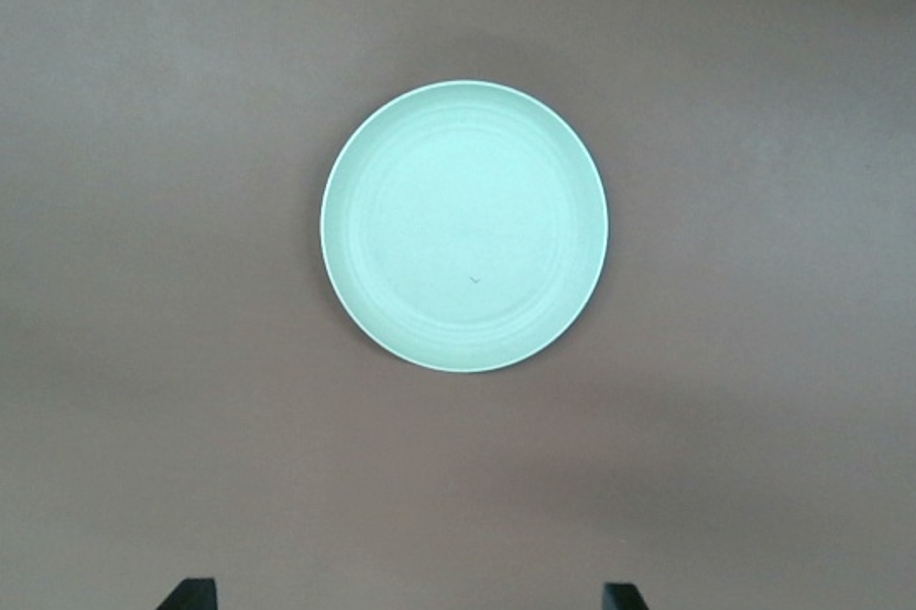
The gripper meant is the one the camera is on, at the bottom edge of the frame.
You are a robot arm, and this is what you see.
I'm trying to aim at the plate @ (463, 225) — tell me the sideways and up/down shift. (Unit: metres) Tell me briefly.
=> Adjust 0.018m right and 0.124m up.
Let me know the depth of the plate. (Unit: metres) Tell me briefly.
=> Maybe 0.524m.
